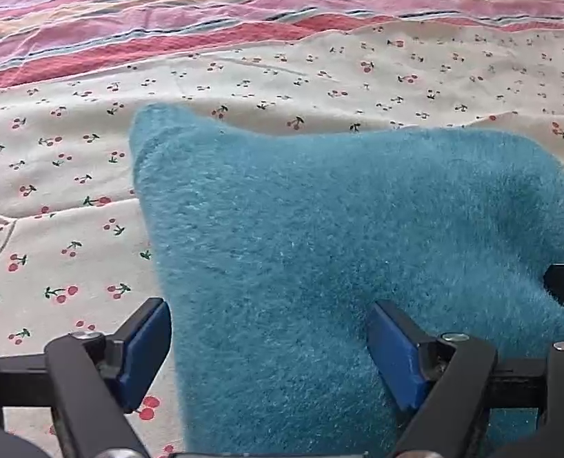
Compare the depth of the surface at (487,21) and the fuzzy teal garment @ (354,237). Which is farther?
the surface at (487,21)
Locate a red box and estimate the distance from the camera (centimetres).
not in the image
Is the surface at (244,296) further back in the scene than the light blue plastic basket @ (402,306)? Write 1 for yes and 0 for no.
no light blue plastic basket visible
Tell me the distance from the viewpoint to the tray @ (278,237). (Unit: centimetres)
not in this picture
